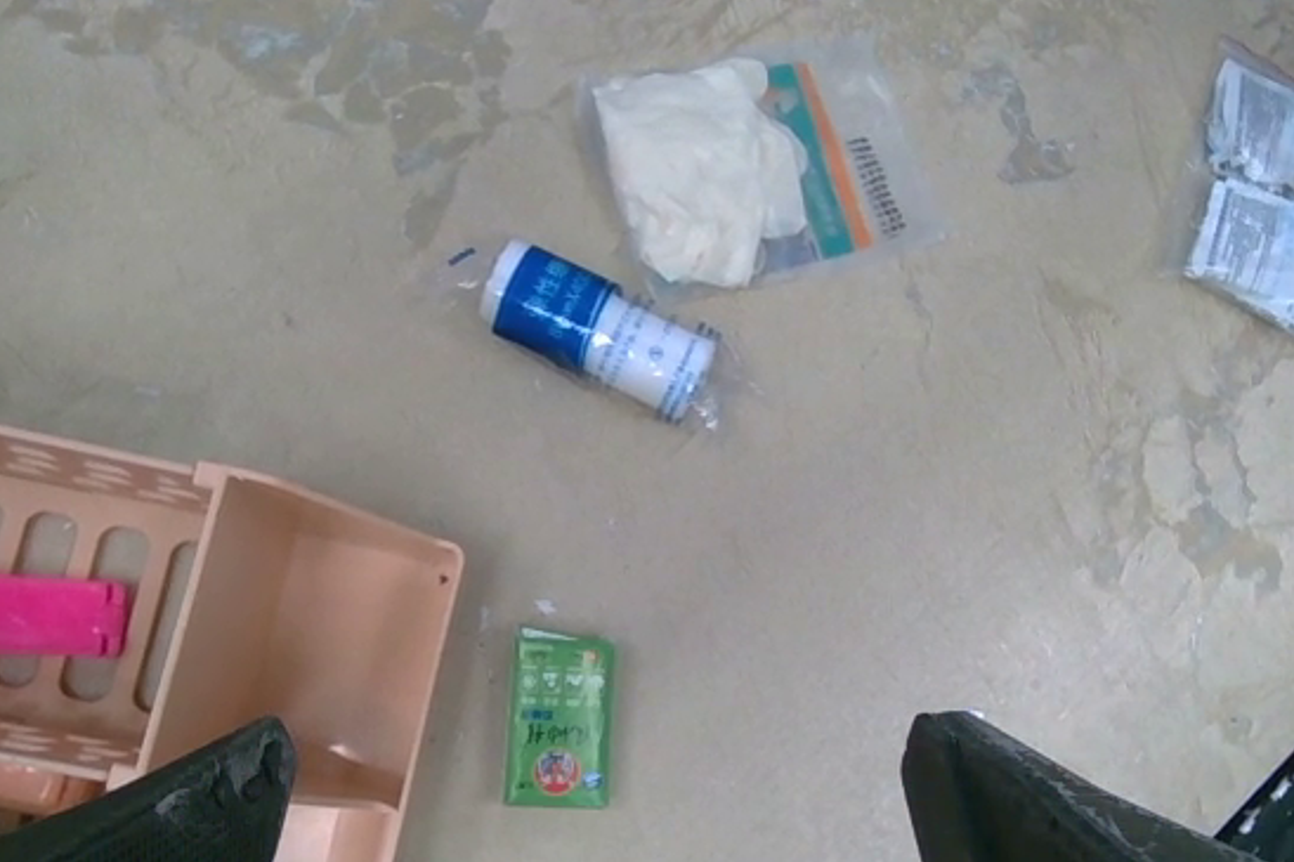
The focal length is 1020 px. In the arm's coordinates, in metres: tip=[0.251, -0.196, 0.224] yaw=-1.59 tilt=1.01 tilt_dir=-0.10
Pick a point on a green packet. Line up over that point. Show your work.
Green packet: at (563, 678)
Where the gripper would land: (570, 742)
Error right in the image: about -0.002 m
Error up in the image: about 0.021 m
Image right, in the arm's axes = (cos(yaw), sin(yaw)) = (cos(-1.59), sin(-1.59)) = (-0.019, -1.000)
Image up, in the arm's axes = (-sin(yaw), cos(yaw)) = (1.000, -0.019)
Move = error right * image right + error up * image up = -0.002 * (-0.019, -1.000) + 0.021 * (1.000, -0.019) = (0.021, 0.002) m
New position = tip + move = (0.251, -0.196) + (0.021, 0.002) = (0.272, -0.194) m
Distance to move = sqrt(0.021^2 + 0.002^2) = 0.021 m
Lined up to begin with (within 0.02 m)? 0.021 >= 0.02, so no
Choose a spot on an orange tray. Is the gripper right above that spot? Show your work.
Orange tray: at (291, 591)
Where the gripper would land: (570, 742)
Error right in the image: about -0.095 m
Error up in the image: about 0.049 m
Image right, in the arm's axes = (cos(yaw), sin(yaw)) = (cos(-1.59), sin(-1.59)) = (-0.019, -1.000)
Image up, in the arm's axes = (-sin(yaw), cos(yaw)) = (1.000, -0.019)
Move = error right * image right + error up * image up = -0.095 * (-0.019, -1.000) + 0.049 * (1.000, -0.019) = (0.051, 0.094) m
New position = tip + move = (0.251, -0.196) + (0.051, 0.094) = (0.302, -0.102) m
Distance to move = sqrt(0.051^2 + 0.094^2) = 0.107 m
Lined up (within 0.02 m)? 0.107 >= 0.02, so no
